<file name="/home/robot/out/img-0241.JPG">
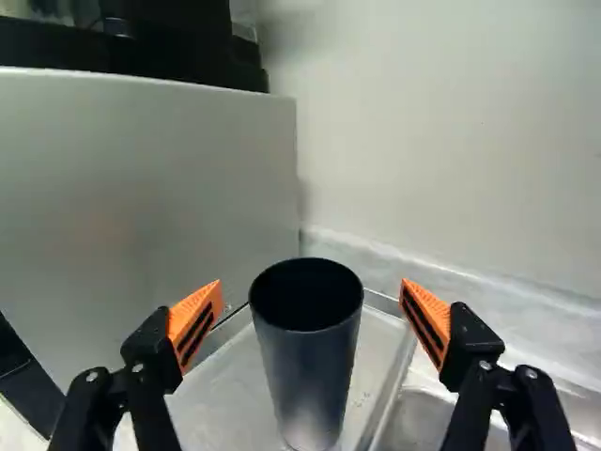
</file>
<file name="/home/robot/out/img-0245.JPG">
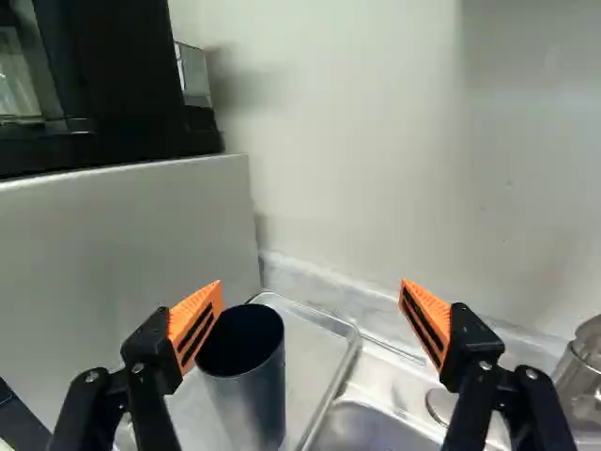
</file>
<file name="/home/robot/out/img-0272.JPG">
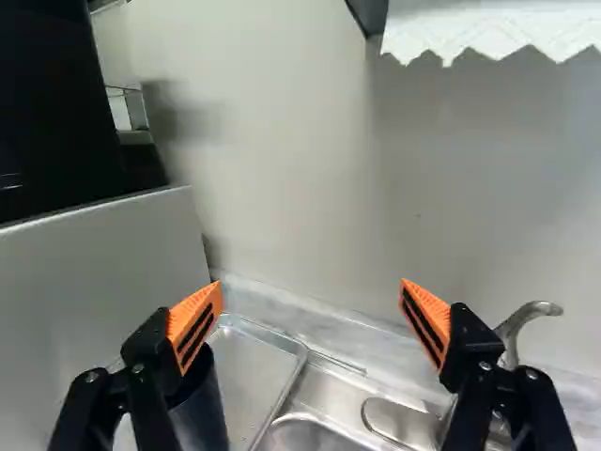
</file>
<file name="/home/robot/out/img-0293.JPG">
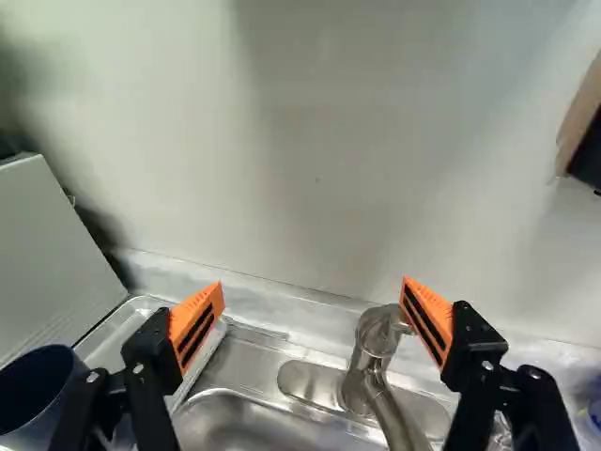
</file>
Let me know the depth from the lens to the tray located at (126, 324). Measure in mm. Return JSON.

{"value_mm": 447}

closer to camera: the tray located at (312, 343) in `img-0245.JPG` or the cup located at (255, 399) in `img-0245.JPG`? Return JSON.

{"value": "cup"}

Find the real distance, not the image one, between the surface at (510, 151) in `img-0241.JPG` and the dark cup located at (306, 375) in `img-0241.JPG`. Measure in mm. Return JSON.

{"value_mm": 338}

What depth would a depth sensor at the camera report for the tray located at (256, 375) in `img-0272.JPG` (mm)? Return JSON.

{"value_mm": 414}

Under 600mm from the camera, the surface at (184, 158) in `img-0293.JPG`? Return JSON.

{"value": true}

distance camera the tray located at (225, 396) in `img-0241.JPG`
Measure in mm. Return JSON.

{"value_mm": 262}

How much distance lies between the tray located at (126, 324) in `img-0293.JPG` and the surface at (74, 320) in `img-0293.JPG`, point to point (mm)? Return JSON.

{"value_mm": 85}

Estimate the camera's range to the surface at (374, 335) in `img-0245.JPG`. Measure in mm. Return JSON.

{"value_mm": 429}

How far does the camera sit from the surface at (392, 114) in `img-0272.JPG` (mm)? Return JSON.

{"value_mm": 295}

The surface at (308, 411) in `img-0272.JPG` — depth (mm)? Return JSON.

{"value_mm": 362}

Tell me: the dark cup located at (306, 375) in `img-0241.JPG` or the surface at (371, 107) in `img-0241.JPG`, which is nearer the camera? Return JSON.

{"value": "dark cup located at (306, 375) in `img-0241.JPG`"}

